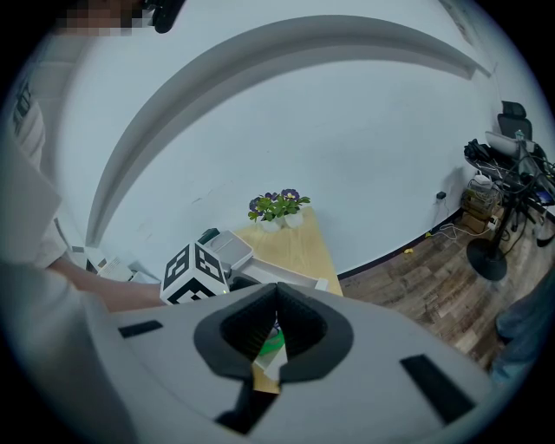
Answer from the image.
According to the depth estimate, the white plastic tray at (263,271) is 346mm from the camera.
